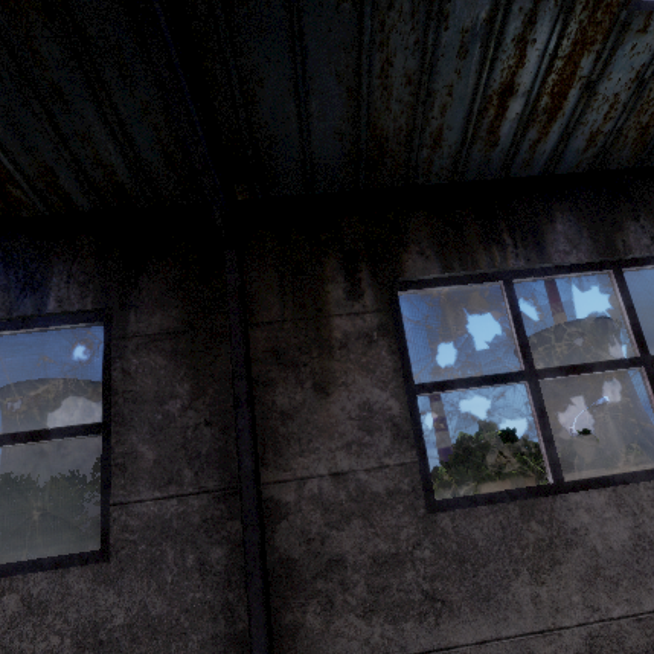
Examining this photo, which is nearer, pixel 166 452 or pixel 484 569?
pixel 484 569

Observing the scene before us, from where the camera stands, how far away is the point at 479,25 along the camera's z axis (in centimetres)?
373

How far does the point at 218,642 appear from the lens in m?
3.30

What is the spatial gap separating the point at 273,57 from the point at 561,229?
295 centimetres

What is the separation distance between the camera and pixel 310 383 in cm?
411

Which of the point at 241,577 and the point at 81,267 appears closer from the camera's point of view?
the point at 241,577

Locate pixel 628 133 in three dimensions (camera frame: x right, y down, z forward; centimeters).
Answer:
(286, -179, 464)

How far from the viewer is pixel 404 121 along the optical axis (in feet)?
14.2

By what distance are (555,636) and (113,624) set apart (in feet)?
10.6

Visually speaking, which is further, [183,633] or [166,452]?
[166,452]

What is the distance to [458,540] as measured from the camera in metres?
3.53

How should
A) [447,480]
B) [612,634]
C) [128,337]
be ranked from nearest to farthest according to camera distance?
[612,634], [128,337], [447,480]

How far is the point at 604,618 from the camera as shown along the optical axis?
10.7 feet

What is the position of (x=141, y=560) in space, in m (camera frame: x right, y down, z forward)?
(-1.37, 1.75, 3.56)

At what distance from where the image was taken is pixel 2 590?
11.5 ft

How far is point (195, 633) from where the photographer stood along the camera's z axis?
10.9ft

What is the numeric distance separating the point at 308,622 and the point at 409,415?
5.76ft

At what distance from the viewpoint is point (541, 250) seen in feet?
15.1

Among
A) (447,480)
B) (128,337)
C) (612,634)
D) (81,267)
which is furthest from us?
(447,480)

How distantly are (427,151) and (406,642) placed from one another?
412 centimetres

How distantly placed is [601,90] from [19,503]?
24.2 m

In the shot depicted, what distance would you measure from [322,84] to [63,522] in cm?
2262

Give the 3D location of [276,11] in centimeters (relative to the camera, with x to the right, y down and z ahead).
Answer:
(-30, -204, 357)
